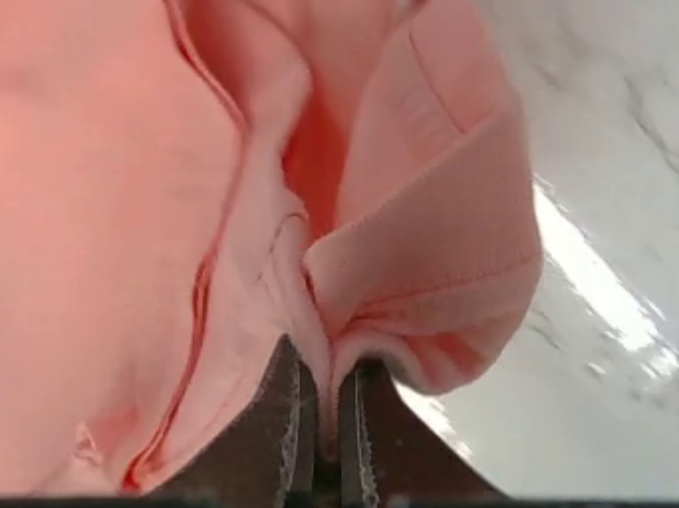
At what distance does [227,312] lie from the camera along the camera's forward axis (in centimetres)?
27.9

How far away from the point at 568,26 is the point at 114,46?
0.14 meters

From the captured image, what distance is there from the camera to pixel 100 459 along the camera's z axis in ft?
1.13

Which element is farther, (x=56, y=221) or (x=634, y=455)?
(x=56, y=221)

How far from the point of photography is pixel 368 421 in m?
0.10

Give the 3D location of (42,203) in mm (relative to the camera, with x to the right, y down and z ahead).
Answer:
(-114, -20, 298)

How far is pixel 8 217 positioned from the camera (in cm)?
31.0

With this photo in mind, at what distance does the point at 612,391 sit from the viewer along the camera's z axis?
0.24 meters

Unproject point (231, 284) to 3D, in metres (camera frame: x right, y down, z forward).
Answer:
(-0.038, 0.011, 0.272)

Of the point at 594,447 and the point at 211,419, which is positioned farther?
the point at 211,419

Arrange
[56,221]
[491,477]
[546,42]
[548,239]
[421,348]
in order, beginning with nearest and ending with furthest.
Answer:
[421,348]
[546,42]
[548,239]
[491,477]
[56,221]

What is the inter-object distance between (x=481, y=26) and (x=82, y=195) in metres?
0.16

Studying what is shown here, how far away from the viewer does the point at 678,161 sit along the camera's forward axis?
199 mm

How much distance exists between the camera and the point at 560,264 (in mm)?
227

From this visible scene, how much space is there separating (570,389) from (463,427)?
0.04 m

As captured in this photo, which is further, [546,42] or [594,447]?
[594,447]

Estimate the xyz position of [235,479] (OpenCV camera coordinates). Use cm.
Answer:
(-1.1, 2.4, 8.1)

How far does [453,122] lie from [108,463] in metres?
0.23

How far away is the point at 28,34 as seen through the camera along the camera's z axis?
26.2 cm

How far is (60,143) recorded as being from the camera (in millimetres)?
280

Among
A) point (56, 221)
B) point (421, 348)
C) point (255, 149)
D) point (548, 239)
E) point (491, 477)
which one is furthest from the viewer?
point (56, 221)

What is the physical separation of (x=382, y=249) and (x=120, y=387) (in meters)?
0.22
